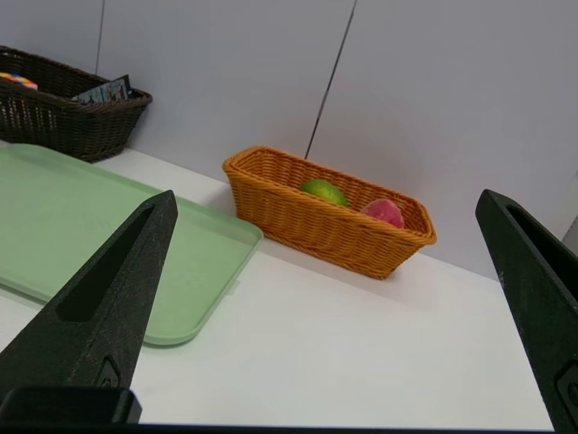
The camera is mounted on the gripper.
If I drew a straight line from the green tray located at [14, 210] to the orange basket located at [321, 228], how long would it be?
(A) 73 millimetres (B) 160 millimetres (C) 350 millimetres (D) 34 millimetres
(C) 350 millimetres
